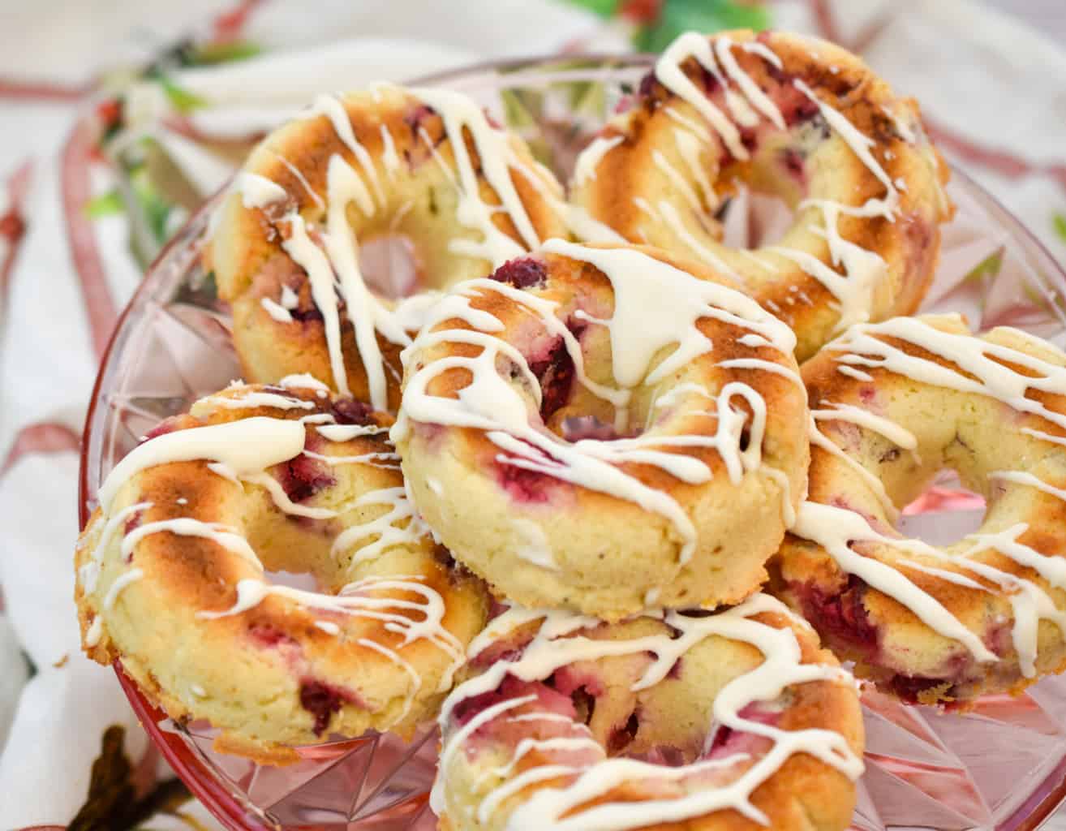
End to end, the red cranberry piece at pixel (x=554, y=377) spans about 1.5 centimetres.
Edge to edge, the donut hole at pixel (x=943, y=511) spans 1.9 centimetres.
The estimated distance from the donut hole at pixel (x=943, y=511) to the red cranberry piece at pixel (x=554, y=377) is 9.3 centimetres.
